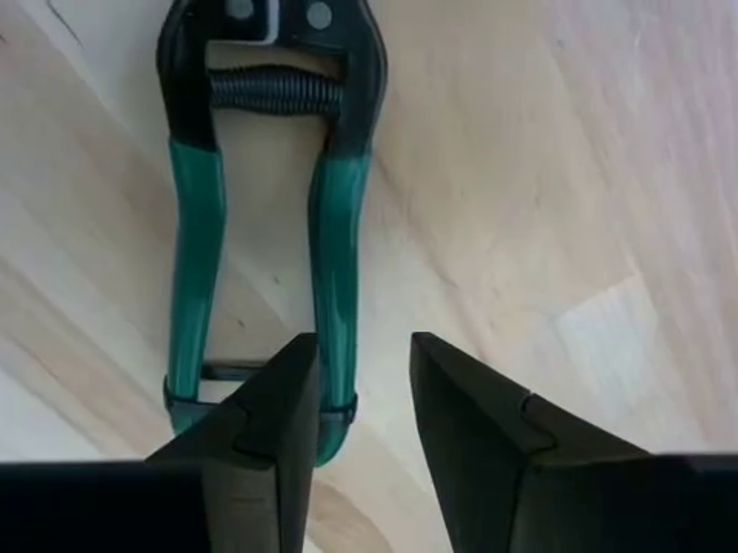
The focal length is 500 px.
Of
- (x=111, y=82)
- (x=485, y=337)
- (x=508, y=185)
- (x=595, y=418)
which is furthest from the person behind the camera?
(x=595, y=418)

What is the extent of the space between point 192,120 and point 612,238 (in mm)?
112

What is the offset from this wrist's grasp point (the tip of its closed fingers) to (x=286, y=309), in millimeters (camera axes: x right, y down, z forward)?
(-24, -9, 25)

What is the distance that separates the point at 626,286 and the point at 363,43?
0.100 metres

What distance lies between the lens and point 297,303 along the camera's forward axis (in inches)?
5.29

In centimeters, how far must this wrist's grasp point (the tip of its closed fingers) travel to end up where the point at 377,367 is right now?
3.9

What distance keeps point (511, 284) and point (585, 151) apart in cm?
3.9

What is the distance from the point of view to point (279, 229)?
0.409 feet

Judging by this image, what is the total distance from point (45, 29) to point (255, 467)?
100 millimetres

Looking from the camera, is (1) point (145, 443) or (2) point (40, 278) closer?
(2) point (40, 278)

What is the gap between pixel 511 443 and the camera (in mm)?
66

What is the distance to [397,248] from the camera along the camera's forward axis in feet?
0.432

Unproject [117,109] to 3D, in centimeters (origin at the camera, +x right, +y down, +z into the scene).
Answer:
(-5.6, -3.7, 10.6)

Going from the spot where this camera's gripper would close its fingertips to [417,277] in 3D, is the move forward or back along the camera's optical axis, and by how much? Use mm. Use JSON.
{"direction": "forward", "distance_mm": 26}

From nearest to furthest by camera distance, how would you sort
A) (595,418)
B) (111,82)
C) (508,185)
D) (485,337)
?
1. (111,82)
2. (508,185)
3. (485,337)
4. (595,418)

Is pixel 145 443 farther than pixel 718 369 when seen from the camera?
No

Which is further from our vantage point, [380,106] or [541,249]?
[541,249]

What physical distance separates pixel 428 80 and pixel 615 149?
5.1 cm

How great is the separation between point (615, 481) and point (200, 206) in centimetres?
9.4

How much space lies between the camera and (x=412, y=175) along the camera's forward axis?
0.406 feet

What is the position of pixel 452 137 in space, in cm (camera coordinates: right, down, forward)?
(2.0, -3.3, 12.1)

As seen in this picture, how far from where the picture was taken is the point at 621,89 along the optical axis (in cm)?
12.2

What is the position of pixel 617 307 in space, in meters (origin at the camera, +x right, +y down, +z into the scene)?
(0.072, 0.009, 0.151)

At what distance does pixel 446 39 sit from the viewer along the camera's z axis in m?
0.111

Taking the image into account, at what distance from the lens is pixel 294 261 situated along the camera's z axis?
0.423 ft

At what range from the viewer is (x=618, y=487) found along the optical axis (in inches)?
1.88

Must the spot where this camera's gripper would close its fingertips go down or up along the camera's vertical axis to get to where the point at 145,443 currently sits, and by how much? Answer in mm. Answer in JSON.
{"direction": "down", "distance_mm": 33}
